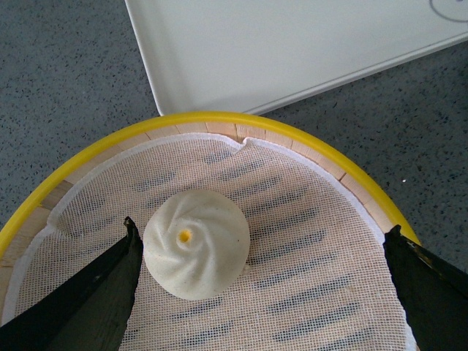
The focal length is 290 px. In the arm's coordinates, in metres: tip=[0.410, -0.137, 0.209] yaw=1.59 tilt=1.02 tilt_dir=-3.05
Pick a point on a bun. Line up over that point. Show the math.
Bun: at (195, 246)
Spot straight below the gripper: (262, 277)
Error right in the picture ~ -0.031 m
Error up in the picture ~ 0.009 m
Picture right, in the arm's axes = (cos(yaw), sin(yaw)) = (cos(1.59), sin(1.59)) = (-0.019, 1.000)
Picture up, in the arm's axes = (-sin(yaw), cos(yaw)) = (-1.000, -0.019)
Move = error right * picture right + error up * picture up = -0.031 * (-0.019, 1.000) + 0.009 * (-1.000, -0.019) = (-0.008, -0.031) m
Target = tip + move = (0.410, -0.137) + (-0.008, -0.031) = (0.402, -0.168) m
Length of the move = sqrt((-0.008)**2 + (-0.031)**2) = 0.032 m
Already lined up (within 0.02 m)? 0.032 >= 0.02, so no
